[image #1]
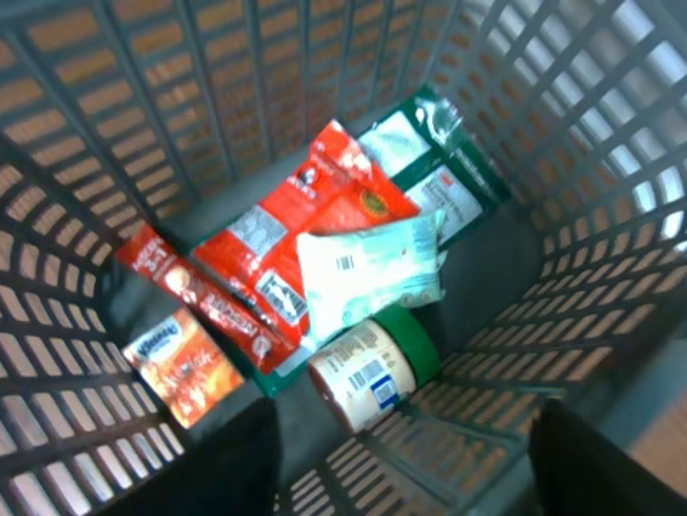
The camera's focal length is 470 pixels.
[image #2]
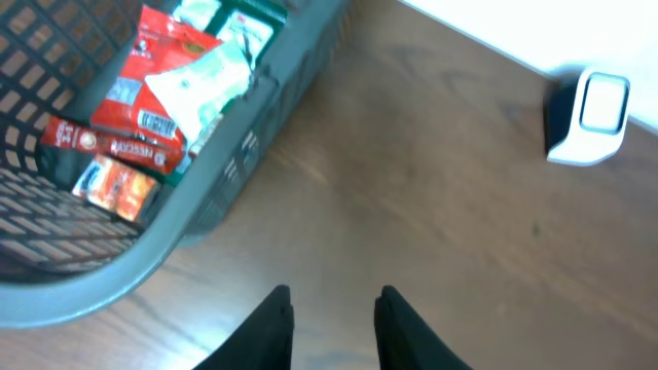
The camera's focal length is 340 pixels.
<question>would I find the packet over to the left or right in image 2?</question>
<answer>left</answer>
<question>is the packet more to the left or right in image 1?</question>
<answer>left</answer>
